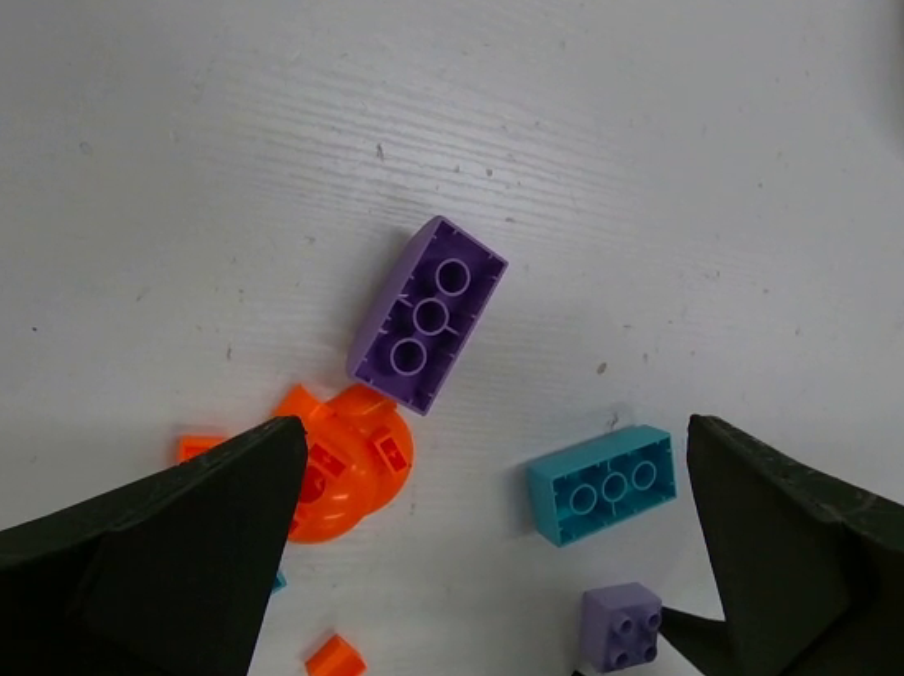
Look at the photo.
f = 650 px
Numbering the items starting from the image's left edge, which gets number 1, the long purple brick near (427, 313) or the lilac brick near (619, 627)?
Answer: The long purple brick.
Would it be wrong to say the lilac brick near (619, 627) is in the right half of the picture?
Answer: No.
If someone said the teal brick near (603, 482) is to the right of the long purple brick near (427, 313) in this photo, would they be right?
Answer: Yes.
